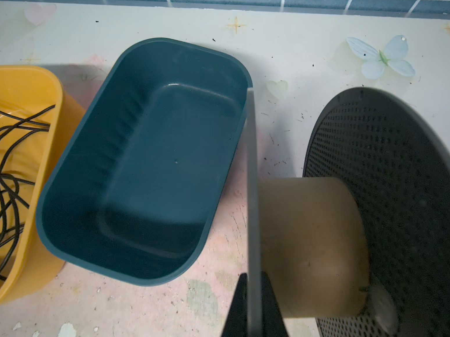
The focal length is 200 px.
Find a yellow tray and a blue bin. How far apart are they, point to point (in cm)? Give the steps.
Yellow tray: pixel (17, 90), depth ≈ 25.2 cm
Blue bin: pixel (128, 200), depth ≈ 25.0 cm
Difference in the image plane ≈ 19.4 cm
Depth difference = 25.2 - 25.0 = 0.2 cm
Total distance = √(difference in the image plane² + depth difference²) = √(19.4² + 0.2²) = 19.4 cm
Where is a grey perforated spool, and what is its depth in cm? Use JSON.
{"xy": [373, 145], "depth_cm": 9.8}
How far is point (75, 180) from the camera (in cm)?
21.1
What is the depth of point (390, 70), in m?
0.321
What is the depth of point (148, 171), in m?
0.261
